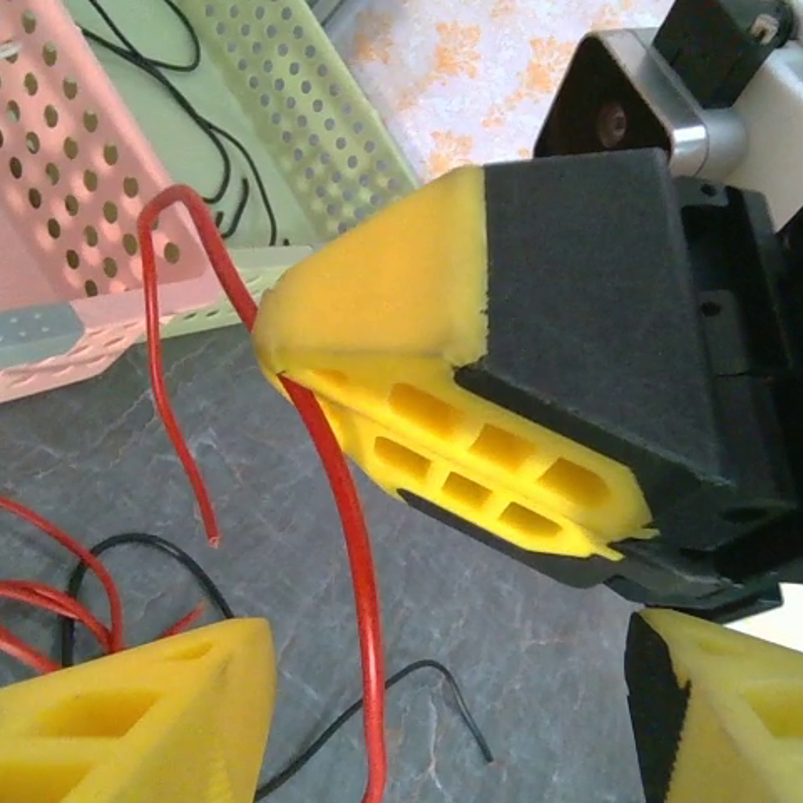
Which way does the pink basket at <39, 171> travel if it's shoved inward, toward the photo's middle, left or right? right
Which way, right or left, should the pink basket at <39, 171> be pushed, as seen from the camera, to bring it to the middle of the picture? right
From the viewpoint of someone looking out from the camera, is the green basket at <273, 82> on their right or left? left
